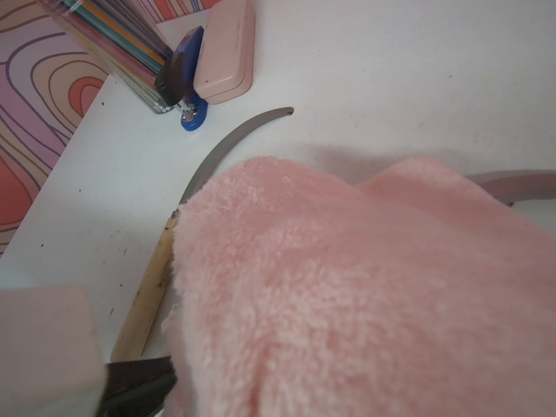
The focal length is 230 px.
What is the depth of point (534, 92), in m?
0.167
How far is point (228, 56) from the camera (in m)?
0.284
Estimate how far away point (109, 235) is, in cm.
30.3
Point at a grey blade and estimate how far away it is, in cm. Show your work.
Position in the image: (549, 184)
Edges: (544, 171), (544, 199)
Span in pixels = 199 - 171 = 28 px
Physical span ≈ 1.7 cm
Depth = focal length * physical span / span in pixels = 230 * 1.7 / 28 = 14.0 cm
